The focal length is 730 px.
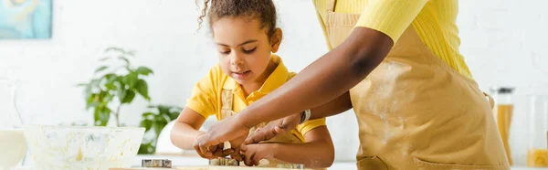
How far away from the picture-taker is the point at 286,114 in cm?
101

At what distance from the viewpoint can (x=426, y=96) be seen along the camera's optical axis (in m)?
1.27

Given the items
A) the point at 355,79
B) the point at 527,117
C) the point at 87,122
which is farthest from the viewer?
the point at 87,122

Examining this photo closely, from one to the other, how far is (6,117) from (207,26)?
0.54 metres

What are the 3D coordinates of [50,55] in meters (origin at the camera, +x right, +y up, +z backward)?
(-1.16, 0.15, -3.78)

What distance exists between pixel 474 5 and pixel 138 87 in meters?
1.54

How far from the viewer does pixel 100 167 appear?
3.39 feet

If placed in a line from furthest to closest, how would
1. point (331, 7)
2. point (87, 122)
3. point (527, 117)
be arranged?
point (87, 122), point (527, 117), point (331, 7)

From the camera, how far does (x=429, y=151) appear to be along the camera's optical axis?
128 centimetres

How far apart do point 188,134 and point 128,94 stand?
190cm

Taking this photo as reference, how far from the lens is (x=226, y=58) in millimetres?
1433

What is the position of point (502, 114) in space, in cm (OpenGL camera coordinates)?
(89, -11, -282)

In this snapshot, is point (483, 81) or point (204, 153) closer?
point (204, 153)

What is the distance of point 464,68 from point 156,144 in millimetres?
2118

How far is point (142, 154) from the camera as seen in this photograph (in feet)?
10.9

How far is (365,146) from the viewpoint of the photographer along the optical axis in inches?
53.8

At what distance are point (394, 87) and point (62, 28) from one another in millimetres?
2790

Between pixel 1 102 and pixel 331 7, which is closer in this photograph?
pixel 1 102

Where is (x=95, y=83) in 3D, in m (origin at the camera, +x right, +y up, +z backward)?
(-0.83, 0.01, -3.40)

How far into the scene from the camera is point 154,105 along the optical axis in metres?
3.53

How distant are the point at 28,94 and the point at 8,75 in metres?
0.15

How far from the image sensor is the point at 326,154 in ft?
4.99

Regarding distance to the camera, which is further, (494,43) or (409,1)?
(494,43)
